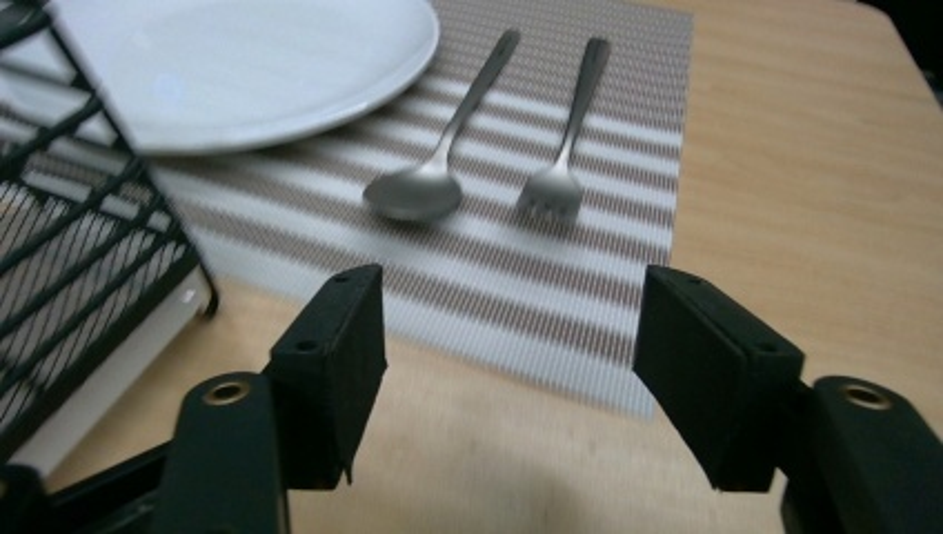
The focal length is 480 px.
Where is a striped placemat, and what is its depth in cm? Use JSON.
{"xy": [514, 290], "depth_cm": 16.7}
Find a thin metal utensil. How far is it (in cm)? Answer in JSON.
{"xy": [414, 194], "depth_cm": 18.5}
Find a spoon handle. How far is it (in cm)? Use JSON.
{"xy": [508, 38], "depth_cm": 28.0}
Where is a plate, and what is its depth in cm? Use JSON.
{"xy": [227, 74], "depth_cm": 23.8}
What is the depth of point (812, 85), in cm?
27.2
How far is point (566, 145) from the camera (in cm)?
21.5
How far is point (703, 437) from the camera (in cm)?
7.7
